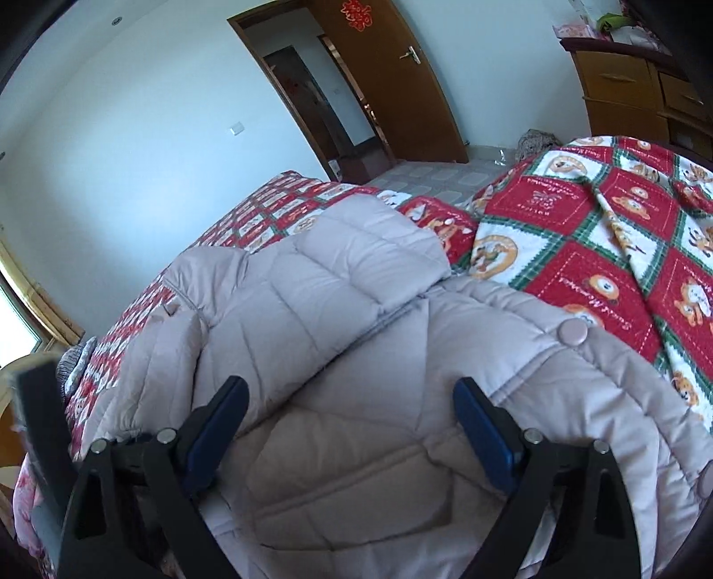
Prompt: Quick one: depth of the spot at pixel (501, 105)? Reply in plain English.
Response: Maybe 3.7 feet.

Prompt: Between the spot at pixel (154, 209) and the spot at pixel (479, 394), how far is it? Reply in plain English.
Response: Close to 7.7 feet.

Prompt: Report the depth value at the spot at pixel (174, 170). Reply in plain English.
Response: I'd estimate 5.2 feet.

Prompt: Length of the straight line joining the spot at pixel (340, 173) and the spot at pixel (174, 170)? Reply in plain English.
Response: About 5.0 feet, straight-line.

